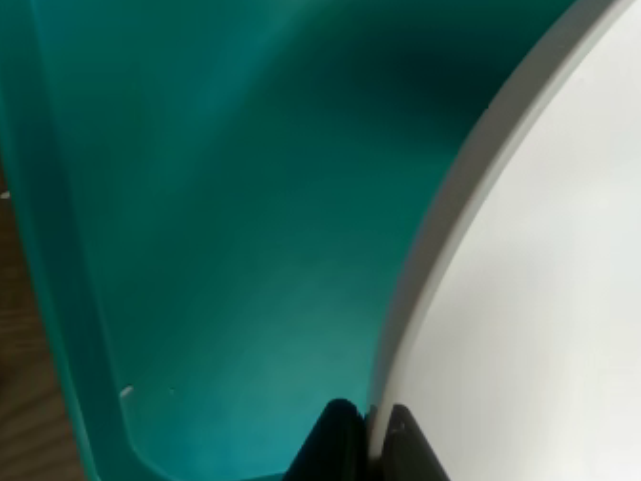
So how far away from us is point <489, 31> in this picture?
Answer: 23.0 cm
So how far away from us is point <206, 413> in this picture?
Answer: 27.4 cm
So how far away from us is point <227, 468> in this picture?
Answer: 28.6 cm
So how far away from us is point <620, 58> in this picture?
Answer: 8.4 cm
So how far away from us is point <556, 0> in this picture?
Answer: 22.9 cm
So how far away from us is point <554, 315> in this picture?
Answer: 10.2 cm
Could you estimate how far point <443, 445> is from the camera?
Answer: 10.0 cm
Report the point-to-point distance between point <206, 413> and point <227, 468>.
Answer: 3.1 cm
